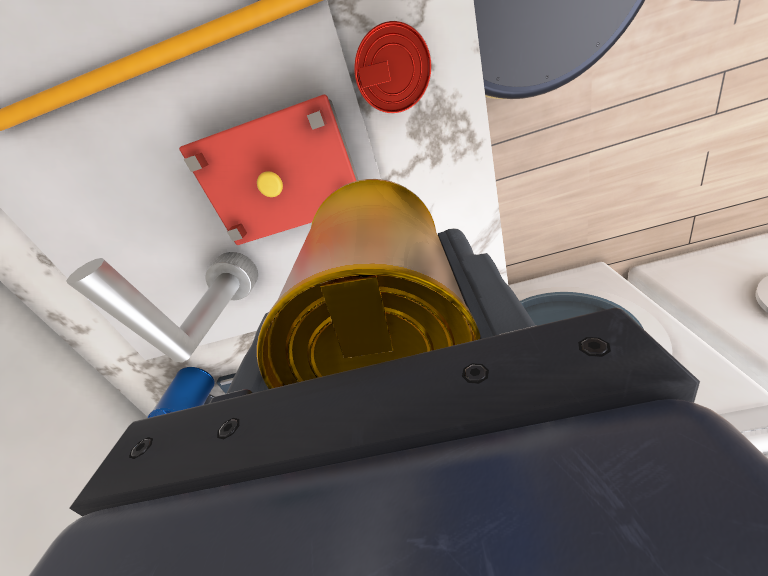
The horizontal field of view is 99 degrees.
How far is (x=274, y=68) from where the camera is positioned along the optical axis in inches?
12.77

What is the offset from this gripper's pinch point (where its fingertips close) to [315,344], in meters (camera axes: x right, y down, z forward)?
(-0.016, 0.024, -0.065)

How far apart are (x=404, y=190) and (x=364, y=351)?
8.4 cm

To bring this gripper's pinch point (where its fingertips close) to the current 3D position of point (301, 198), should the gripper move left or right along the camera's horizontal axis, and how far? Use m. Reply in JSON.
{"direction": "left", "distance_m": 0.085}

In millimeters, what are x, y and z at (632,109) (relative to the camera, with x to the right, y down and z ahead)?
(862, -619, 1146)

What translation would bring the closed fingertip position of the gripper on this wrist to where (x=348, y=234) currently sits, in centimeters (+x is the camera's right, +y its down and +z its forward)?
(-0.8, -0.7, -6.0)

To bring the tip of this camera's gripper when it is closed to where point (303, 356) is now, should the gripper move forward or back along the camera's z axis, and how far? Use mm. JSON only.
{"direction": "back", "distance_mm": 62}

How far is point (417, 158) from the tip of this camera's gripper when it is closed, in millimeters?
268

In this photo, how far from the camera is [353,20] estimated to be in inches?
12.33

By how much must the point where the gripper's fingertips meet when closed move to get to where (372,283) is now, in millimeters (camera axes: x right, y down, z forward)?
(0, 8, -77)

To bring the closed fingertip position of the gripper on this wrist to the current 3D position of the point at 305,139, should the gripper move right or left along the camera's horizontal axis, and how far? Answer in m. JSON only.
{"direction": "left", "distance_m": 0.073}

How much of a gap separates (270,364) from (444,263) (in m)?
0.059

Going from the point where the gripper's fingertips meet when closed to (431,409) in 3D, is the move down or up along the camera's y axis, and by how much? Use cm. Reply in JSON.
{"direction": "down", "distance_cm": 3.0}

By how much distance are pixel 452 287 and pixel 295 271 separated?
1.73 inches

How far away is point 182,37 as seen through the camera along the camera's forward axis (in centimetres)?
29.8

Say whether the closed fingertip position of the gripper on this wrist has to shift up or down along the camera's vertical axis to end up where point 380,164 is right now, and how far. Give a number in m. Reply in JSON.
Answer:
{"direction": "up", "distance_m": 0.134}

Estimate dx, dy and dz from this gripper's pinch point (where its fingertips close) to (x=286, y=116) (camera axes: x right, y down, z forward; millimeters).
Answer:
(-88, -151, 152)

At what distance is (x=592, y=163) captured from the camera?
1239 mm

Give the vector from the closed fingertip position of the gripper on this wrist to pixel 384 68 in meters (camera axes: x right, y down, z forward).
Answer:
(0.003, -0.167, 0.109)

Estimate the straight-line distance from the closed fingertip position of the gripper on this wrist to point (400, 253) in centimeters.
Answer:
7.0
